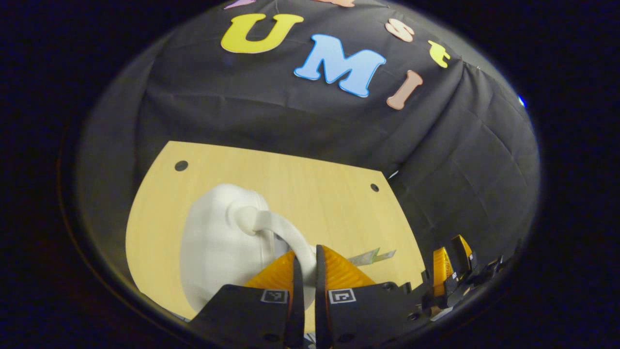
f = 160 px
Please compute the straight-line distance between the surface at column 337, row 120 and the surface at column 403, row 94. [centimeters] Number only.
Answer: 49.4
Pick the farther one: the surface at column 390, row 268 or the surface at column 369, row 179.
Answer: surface at column 369, row 179
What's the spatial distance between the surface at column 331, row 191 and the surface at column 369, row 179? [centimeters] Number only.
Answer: 32.2
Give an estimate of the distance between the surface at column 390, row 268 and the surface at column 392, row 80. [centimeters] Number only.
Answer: 112.3
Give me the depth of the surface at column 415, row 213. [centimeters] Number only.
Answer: 99.4
